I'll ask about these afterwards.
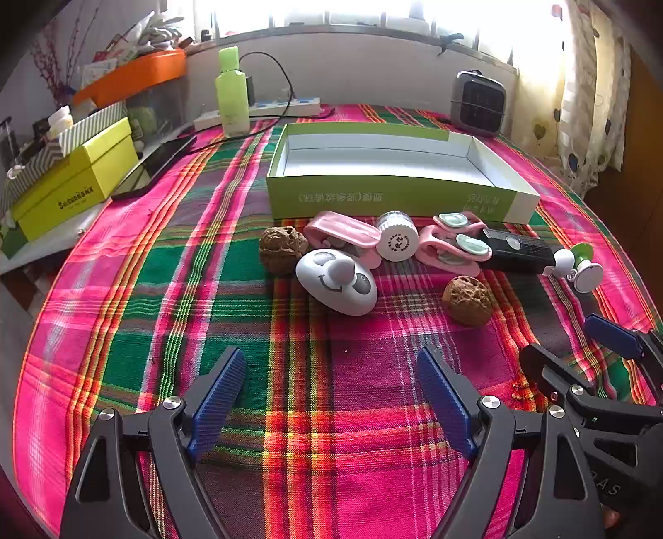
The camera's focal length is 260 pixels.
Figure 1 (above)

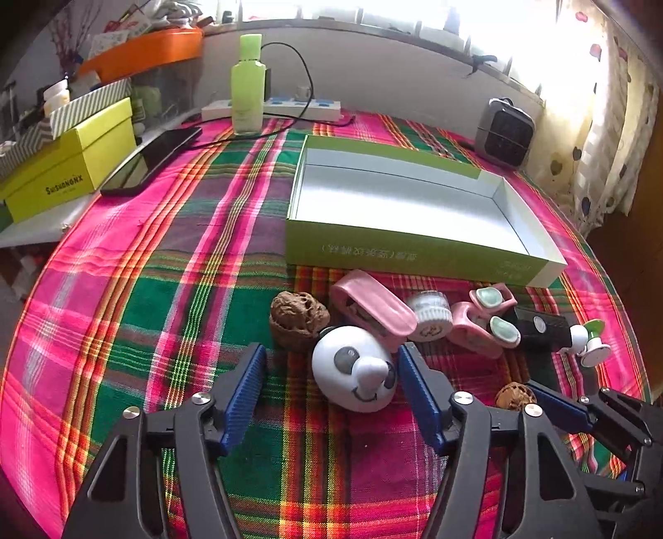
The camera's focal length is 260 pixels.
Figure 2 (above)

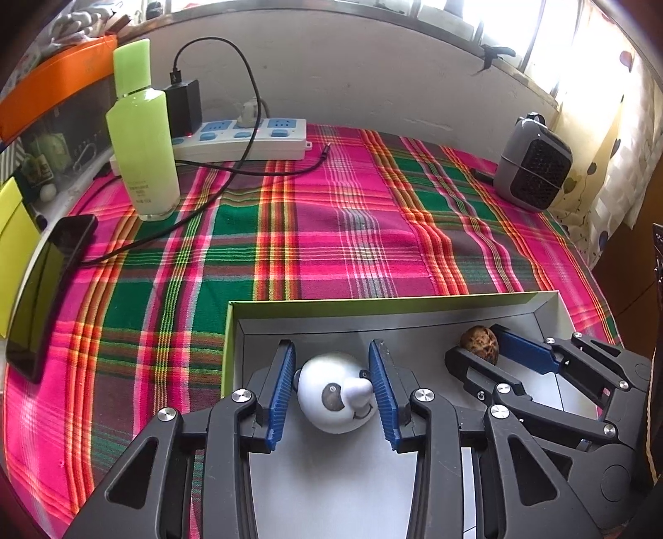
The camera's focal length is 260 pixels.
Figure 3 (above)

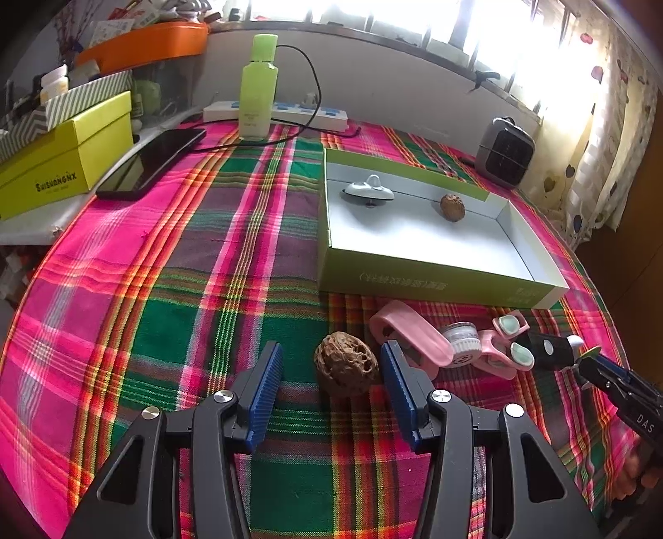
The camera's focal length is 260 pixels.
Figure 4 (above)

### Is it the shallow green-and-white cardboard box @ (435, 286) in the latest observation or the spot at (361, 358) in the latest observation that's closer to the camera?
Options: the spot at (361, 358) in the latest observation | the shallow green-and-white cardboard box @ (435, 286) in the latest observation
the spot at (361, 358) in the latest observation

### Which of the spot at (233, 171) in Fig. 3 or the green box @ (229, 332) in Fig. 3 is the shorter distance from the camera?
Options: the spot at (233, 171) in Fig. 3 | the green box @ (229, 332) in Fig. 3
the green box @ (229, 332) in Fig. 3

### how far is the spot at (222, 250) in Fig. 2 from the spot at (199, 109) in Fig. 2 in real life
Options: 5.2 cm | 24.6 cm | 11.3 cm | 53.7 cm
53.7 cm

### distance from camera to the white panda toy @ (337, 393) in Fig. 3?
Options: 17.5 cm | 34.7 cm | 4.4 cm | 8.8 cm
8.8 cm

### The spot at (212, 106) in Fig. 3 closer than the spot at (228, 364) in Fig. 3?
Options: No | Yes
No

